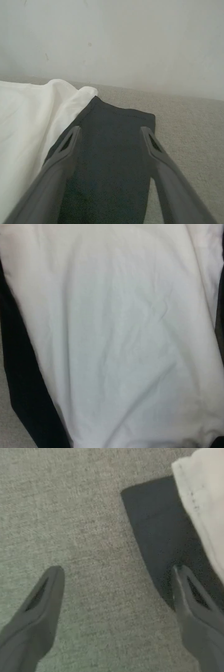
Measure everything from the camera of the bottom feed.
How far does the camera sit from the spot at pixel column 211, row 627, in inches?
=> 3.0 in
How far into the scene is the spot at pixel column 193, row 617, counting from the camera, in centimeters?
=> 8.0 cm
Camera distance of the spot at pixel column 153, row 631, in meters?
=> 0.114 m
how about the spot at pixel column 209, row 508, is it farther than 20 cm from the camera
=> no
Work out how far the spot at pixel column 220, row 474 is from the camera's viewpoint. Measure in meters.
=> 0.116 m
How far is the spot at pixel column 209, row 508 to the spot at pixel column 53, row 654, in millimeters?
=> 90 mm
